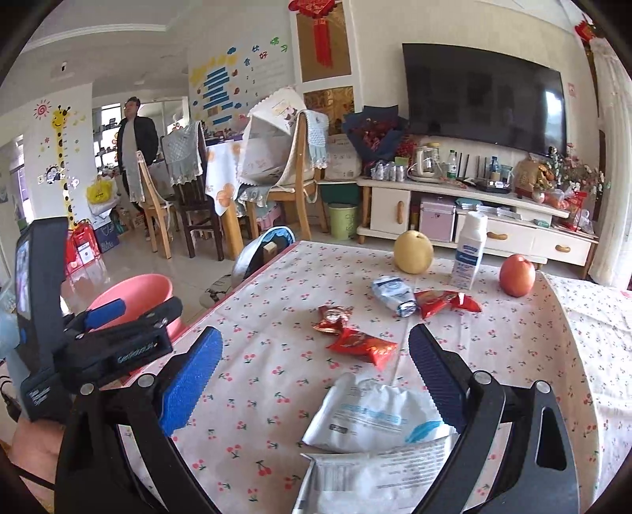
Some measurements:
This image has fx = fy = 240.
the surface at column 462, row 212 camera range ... 1225mm
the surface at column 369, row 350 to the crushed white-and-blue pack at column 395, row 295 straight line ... 128mm
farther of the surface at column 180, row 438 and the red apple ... the red apple
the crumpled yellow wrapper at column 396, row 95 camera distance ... not visible
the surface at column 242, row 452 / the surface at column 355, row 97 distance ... 1908mm
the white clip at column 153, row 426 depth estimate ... white clip not visible
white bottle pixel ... column 468, row 253
